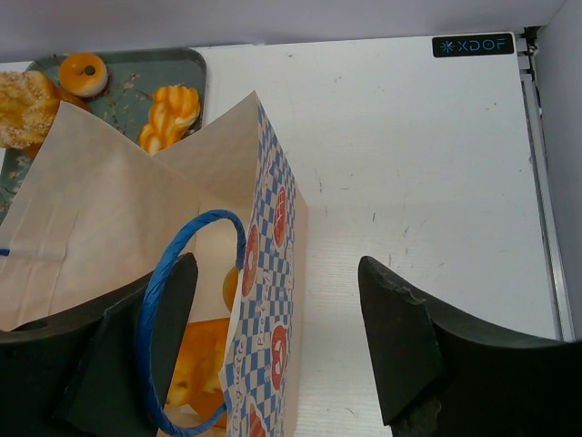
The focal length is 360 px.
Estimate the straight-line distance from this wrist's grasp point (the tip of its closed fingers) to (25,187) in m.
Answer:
0.176

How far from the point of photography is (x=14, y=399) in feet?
0.186

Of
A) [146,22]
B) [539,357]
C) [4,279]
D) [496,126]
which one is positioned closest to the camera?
[539,357]

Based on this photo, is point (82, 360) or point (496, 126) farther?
point (496, 126)

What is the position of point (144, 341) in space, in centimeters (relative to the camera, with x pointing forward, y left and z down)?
(9.8, 4.1, 3.3)

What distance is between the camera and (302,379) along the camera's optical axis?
1.427 feet

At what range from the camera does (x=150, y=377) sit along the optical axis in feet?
0.336

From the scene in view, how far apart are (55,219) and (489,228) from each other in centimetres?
46.0

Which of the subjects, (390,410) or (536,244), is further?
(536,244)

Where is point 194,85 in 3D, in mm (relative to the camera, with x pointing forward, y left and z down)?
(535, 147, -209)

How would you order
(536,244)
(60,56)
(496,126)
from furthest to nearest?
1. (60,56)
2. (496,126)
3. (536,244)

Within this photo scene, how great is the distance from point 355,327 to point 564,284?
26.1 cm

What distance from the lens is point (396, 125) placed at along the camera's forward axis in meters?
0.492

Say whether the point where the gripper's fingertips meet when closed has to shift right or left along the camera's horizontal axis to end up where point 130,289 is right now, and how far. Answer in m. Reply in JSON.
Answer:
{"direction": "left", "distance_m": 0.041}

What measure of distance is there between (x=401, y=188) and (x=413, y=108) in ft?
0.385

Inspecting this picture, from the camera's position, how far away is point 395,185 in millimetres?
473

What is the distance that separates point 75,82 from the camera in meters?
0.520

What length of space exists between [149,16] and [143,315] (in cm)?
54.1

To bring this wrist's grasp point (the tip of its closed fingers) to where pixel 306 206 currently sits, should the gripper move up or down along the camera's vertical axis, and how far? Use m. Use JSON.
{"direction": "up", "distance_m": 0.040}

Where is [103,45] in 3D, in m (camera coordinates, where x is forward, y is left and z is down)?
(0.561, 0.300, -0.283)

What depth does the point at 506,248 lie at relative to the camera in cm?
44.0

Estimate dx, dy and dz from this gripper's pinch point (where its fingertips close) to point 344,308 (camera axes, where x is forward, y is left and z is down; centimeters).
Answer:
(29.8, -7.3, 8.9)

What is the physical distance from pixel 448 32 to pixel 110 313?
1.940 feet

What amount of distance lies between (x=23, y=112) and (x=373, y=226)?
1.607 feet

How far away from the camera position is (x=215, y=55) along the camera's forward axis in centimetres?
54.8

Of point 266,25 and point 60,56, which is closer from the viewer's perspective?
point 266,25

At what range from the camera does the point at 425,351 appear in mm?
77
